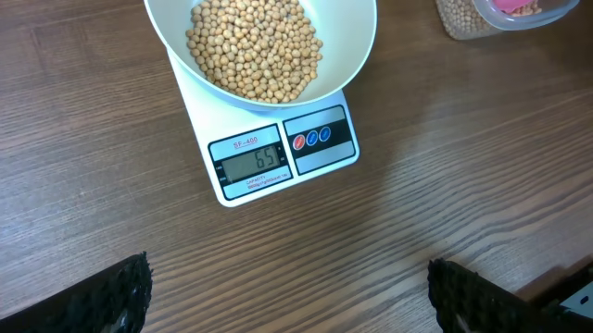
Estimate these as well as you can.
> Is the display at column 255, row 162 located at the right of the gripper, in this picture? Return a boolean.
false
> From the tips of the fingers, how far forward along the approach axis is the display at column 255, row 162?
approximately 18.4 cm
